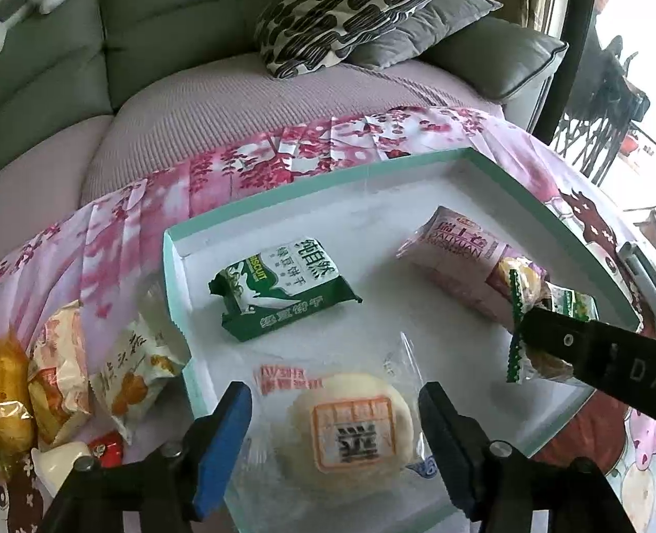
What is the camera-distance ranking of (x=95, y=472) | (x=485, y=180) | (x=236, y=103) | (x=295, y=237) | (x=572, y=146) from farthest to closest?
(x=572, y=146) > (x=236, y=103) > (x=485, y=180) > (x=295, y=237) > (x=95, y=472)

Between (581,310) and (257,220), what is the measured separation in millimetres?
225

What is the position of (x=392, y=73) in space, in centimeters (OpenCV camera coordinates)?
(11.1, -35.0, 48.3)

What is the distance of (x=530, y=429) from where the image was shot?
0.448 ft

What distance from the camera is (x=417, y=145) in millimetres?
331

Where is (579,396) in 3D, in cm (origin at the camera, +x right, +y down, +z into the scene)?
(15.1, 7.2, 13.2)

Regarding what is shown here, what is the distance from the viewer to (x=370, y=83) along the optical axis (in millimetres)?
454

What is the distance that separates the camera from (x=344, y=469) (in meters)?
0.09

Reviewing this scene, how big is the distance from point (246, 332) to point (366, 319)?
0.07m

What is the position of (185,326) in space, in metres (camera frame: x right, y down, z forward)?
(-0.085, 0.033, 0.172)

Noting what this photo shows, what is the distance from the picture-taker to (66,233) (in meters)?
0.26

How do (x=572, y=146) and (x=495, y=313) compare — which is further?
(x=572, y=146)

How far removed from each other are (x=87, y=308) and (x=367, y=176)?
0.25 meters

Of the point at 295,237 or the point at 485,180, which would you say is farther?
the point at 485,180

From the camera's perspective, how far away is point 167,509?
46 millimetres

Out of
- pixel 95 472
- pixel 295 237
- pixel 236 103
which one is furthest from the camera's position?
pixel 236 103

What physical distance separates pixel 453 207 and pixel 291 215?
0.14m

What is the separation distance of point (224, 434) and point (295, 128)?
351mm

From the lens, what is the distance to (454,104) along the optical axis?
1.590 feet

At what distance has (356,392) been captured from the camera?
10.2cm

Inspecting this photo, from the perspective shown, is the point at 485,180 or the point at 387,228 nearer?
the point at 387,228

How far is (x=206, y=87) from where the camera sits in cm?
47.4

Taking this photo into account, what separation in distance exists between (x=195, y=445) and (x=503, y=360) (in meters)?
0.17
